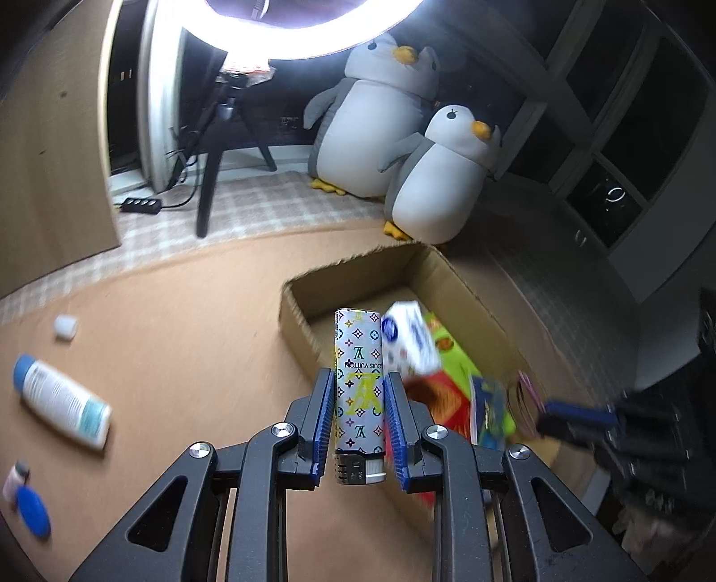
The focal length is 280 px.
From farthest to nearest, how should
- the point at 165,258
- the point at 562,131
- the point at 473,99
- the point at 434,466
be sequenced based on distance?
the point at 562,131 > the point at 473,99 > the point at 165,258 > the point at 434,466

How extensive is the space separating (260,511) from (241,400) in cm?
19.7

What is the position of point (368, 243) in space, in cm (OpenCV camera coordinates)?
(1.5, -8.7, 38.5)

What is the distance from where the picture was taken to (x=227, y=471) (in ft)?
0.20

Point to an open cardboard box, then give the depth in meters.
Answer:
[452, 276], 0.298 meters

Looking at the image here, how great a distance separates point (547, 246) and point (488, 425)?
26.20 inches

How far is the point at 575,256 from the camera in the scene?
721 millimetres

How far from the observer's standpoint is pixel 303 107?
1.222 ft

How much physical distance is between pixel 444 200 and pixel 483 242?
20.4cm

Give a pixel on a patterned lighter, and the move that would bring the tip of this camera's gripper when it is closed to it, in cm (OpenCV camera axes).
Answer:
(359,394), offset (0.1, 0.1, -2.5)

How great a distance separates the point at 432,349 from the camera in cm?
19.8

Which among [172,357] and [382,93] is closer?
[172,357]

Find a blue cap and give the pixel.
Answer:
(24, 372)

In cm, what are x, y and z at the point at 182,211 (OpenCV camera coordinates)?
(-25.3, -13.5, 32.1)

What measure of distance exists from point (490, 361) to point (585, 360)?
342 mm

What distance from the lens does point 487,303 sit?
15.62 inches

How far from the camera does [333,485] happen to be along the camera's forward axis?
0.654 ft

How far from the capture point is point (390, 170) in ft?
1.25

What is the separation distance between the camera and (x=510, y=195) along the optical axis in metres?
0.78

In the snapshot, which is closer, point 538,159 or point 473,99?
point 473,99
